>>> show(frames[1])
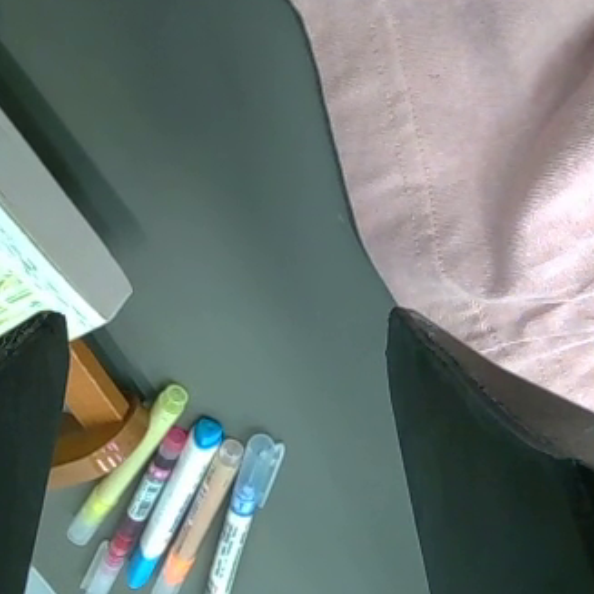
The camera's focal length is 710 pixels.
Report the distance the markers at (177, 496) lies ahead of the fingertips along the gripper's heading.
0.032 m

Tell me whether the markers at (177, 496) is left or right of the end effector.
Left

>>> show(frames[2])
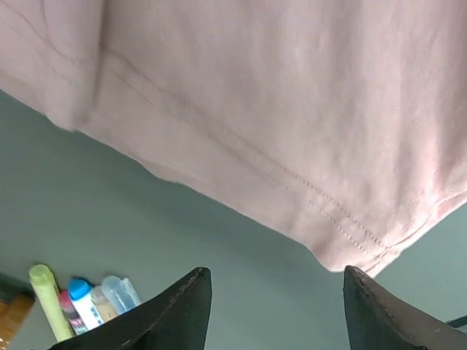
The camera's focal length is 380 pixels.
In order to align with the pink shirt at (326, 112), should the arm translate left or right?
Right

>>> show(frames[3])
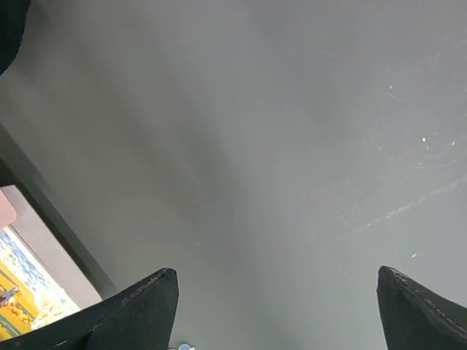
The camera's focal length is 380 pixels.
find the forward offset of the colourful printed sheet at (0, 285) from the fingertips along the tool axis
0.074 m

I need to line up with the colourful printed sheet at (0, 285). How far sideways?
Left 0.223 m

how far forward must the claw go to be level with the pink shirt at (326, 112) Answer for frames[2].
0.037 m

